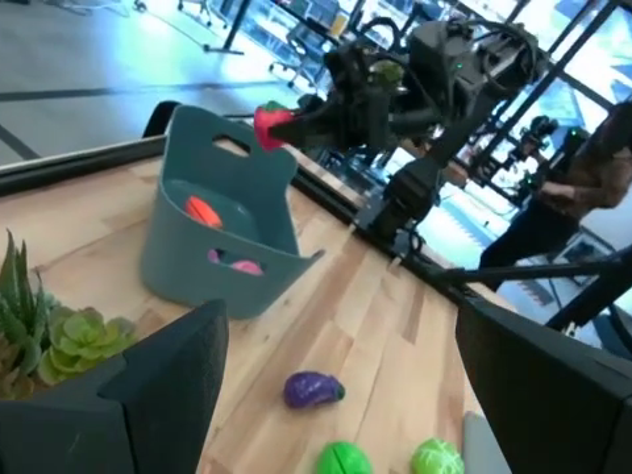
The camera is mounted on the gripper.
(1) What distance along the pointing axis separates the jaws from the purple eggplant toy @ [315, 389] in millimetres? No need to be exact. Just the number.
Solution: 257
(2) The round lime-green toy @ [336, 453] closer than 530 mm to the fingertips? Write 1 for yes and 0 for no.
Solution: 1
